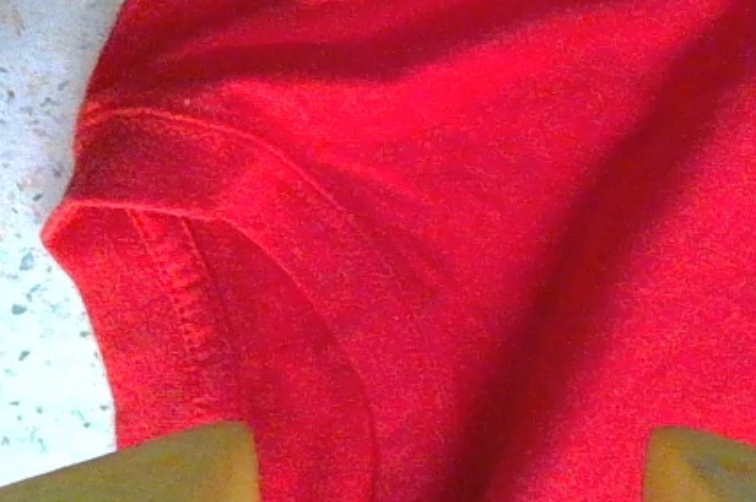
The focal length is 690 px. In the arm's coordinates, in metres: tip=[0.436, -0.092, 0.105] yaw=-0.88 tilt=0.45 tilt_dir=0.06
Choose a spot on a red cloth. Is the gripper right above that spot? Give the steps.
Red cloth: at (532, 128)
Going straight down, the gripper lands at: (357, 309)
Offset right in the image ~ 0.047 m
Offset up in the image ~ 0.046 m
Image right, in the arm's axes = (cos(yaw), sin(yaw)) = (cos(-0.88), sin(-0.88)) = (0.637, -0.771)
Image up, in the arm's axes = (-sin(yaw), cos(yaw)) = (0.771, 0.637)
Move = offset right * image right + offset up * image up = 0.047 * (0.637, -0.771) + 0.046 * (0.771, 0.637) = (0.065, -0.007) m
Target = tip + move = (0.436, -0.092) + (0.065, -0.007) = (0.501, -0.099) m
Distance to move = sqrt(0.065**2 + (-0.007)**2) = 0.065 m
Lined up (within 0.02 m)? 0.065 >= 0.02, so no
